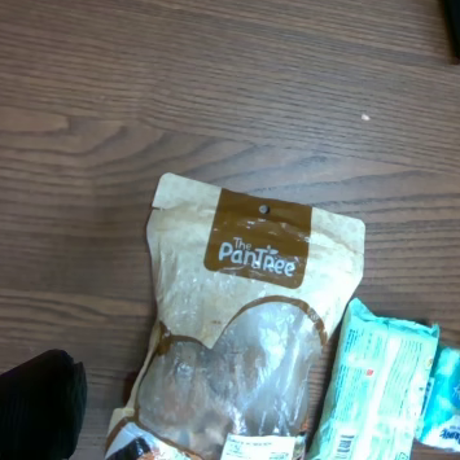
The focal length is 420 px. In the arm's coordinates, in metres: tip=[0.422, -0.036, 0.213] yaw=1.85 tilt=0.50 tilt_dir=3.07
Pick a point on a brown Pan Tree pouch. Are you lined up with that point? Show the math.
Brown Pan Tree pouch: at (259, 258)
Spot straight below the gripper: (228, 281)
Gap right in the picture: about 0.021 m
Gap up in the picture: about 0.016 m
Picture right, in the arm's axes = (cos(yaw), sin(yaw)) = (cos(1.85), sin(1.85)) = (-0.276, 0.961)
Picture up, in the arm's axes = (-sin(yaw), cos(yaw)) = (-0.961, -0.276)
Move = gap right * picture right + gap up * picture up = 0.021 * (-0.276, 0.961) + 0.016 * (-0.961, -0.276) = (-0.021, 0.016) m
Goal = tip + move = (0.422, -0.036) + (-0.021, 0.016) = (0.401, -0.020) m
Length of the move = sqrt((-0.021)^2 + 0.016^2) = 0.026 m
Lined up (within 0.02 m)? 0.026 >= 0.02, so no
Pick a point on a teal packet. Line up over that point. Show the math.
Teal packet: at (386, 351)
Spot straight below the gripper: (228, 281)
Gap right in the picture: about 0.115 m
Gap up in the picture: about -0.052 m
Picture right, in the arm's axes = (cos(yaw), sin(yaw)) = (cos(1.85), sin(1.85)) = (-0.276, 0.961)
Picture up, in the arm's axes = (-sin(yaw), cos(yaw)) = (-0.961, -0.276)
Move = gap right * picture right + gap up * picture up = 0.115 * (-0.276, 0.961) + (-0.052) * (-0.961, -0.276) = (0.018, 0.125) m
Goal = tip + move = (0.422, -0.036) + (0.018, 0.125) = (0.440, 0.089) m
Length of the move = sqrt(0.018^2 + 0.125^2) = 0.126 m
Lined up already (within 0.02 m)? 0.126 >= 0.02, so no
